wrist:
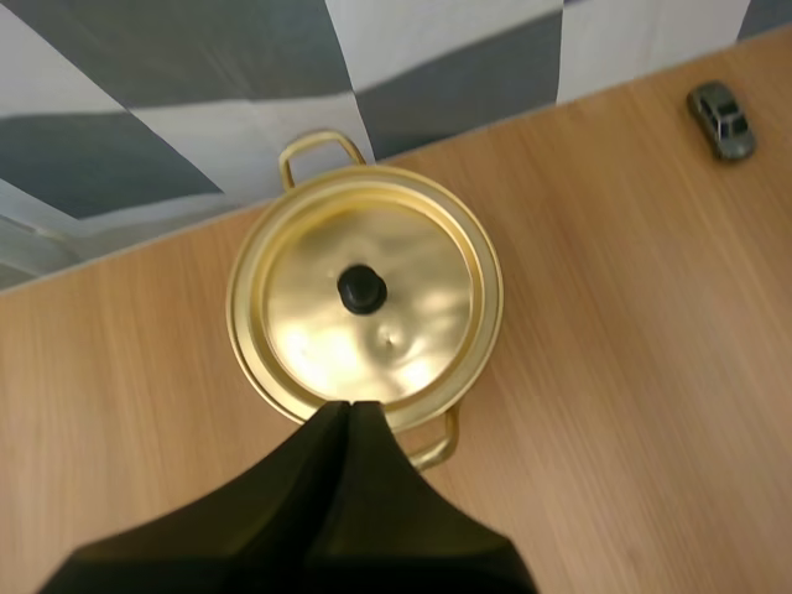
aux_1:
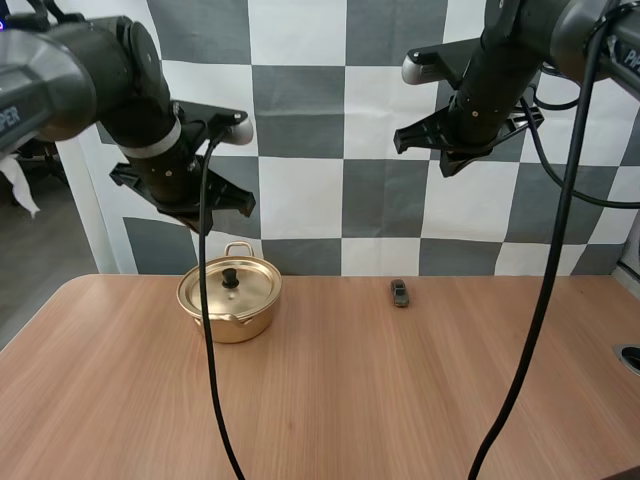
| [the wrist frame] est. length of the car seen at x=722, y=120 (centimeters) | 6.9 |
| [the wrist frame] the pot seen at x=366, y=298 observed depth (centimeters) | 27.7 |
